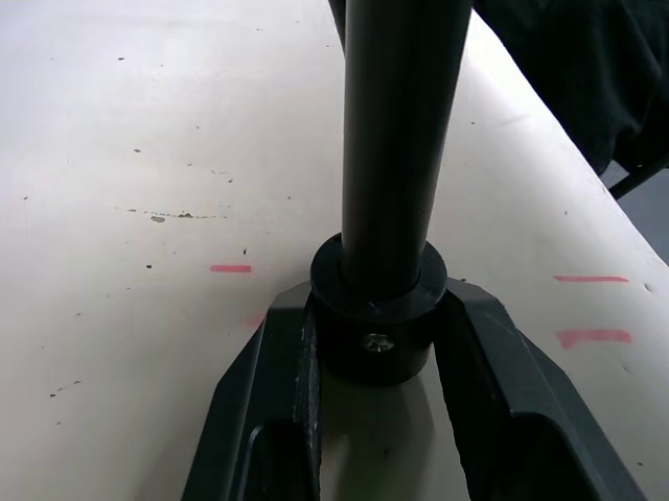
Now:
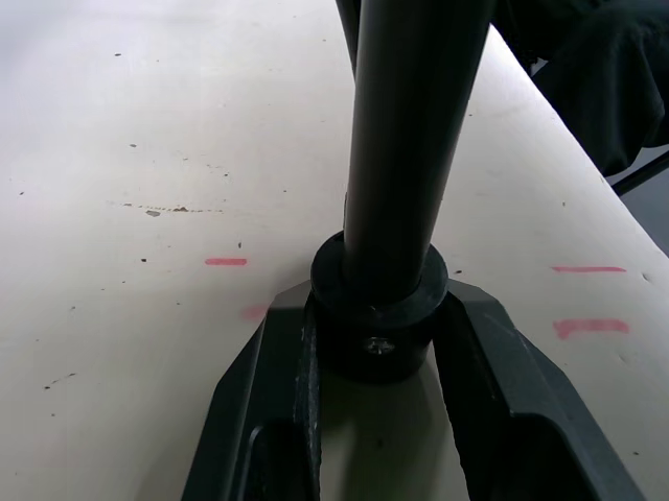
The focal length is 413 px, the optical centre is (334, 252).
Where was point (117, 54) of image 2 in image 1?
[120, 58]
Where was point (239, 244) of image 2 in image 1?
[244, 251]
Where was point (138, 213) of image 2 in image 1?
[142, 219]
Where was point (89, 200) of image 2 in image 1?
[92, 205]
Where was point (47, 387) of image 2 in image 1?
[53, 395]
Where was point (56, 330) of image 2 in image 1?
[61, 336]
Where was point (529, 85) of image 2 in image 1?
[530, 93]
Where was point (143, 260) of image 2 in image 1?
[148, 266]
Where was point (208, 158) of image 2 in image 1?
[212, 163]
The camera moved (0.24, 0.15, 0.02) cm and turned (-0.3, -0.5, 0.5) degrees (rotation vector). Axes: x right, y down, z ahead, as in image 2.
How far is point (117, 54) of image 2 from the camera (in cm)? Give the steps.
In image 1: (120, 58)
Lens distortion: small
Corrected for the turn = (120, 58) rotated by (0.3, 0.5, -0.5) degrees = (122, 58)
Disparity in x = 122 - 117 = 5 px, too small to triangulate
Depth: about 20.2 cm
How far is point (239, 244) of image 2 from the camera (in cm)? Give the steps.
In image 1: (244, 251)
Lens distortion: small
Corrected for the turn = (244, 251) rotated by (0.3, 0.5, -0.5) degrees = (248, 250)
Disparity in x = 248 - 239 = 9 px, too small to triangulate
Depth: about 11.9 cm
